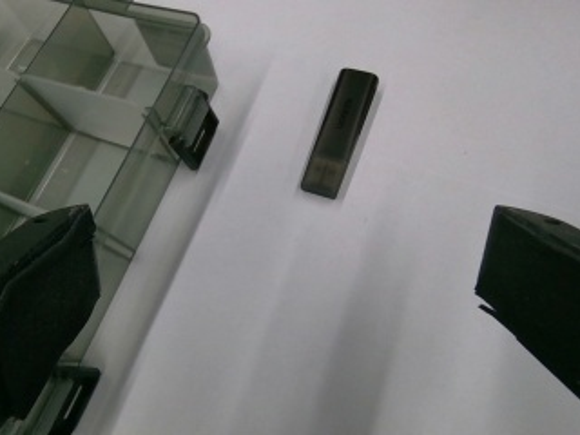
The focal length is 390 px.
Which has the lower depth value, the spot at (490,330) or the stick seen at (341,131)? the spot at (490,330)
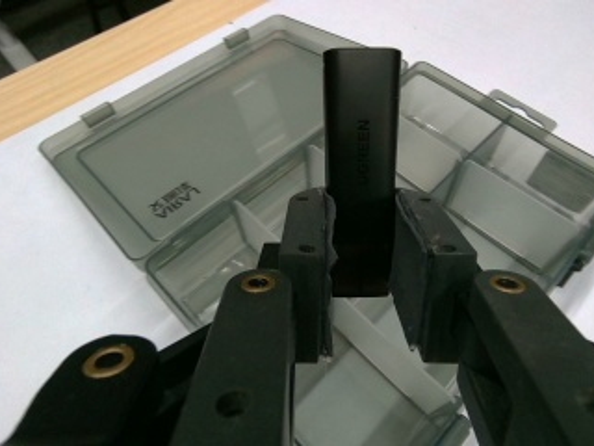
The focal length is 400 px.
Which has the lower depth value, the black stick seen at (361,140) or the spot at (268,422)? the spot at (268,422)
